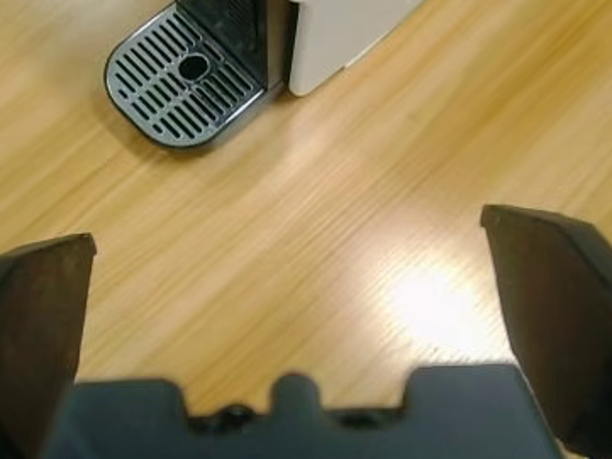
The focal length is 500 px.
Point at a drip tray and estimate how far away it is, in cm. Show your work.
Position in the image: (177, 83)
Opposite edges: (131, 37), (223, 130)
Span in the image = sqrt((223 - 131)^2 + (130 - 37)^2) = 131 px
Actual span ≈ 8.3 cm
Depth = focal length * actual span / span in the image = 500 * 8.3 / 131 = 31.7 cm
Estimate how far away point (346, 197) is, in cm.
33.3
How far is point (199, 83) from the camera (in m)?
0.313
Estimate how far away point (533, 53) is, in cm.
36.4
